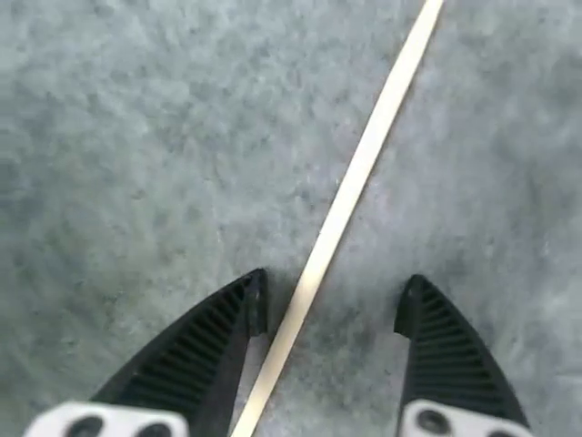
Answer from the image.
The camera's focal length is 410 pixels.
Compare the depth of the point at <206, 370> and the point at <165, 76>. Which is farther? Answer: The point at <165, 76>, I'd say.
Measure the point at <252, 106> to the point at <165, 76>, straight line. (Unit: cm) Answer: Close to 2.9cm.
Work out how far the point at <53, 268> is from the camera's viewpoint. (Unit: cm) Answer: The camera is 14.2cm from the point at <53, 268>.
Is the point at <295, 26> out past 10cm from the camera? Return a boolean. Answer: true
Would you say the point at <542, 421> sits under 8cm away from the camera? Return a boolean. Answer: false
